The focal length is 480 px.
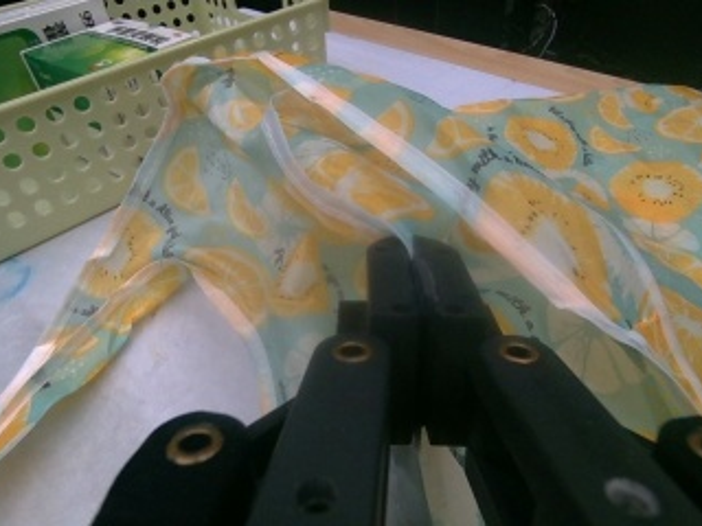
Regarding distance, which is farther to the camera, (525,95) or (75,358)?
(525,95)

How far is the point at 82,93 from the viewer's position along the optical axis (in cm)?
25.7

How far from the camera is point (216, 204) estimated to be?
212mm

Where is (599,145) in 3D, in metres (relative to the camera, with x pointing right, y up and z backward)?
(0.151, 0.071, -0.282)

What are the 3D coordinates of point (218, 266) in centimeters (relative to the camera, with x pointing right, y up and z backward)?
(-6.0, -0.2, -21.9)

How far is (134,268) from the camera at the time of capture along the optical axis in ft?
0.753

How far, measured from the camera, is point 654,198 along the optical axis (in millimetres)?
247

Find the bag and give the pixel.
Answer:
[586, 209]

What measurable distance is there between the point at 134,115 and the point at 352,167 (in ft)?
0.658

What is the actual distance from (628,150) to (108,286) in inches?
11.55

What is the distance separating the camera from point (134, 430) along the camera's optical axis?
19.2cm

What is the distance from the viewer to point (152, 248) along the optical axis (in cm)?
23.1

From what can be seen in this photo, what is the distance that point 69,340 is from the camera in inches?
8.39

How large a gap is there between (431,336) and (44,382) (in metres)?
0.192

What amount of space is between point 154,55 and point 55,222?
113 millimetres

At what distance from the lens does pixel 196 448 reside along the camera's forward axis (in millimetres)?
61

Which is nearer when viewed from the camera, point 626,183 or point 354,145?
point 354,145

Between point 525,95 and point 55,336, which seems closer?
point 55,336
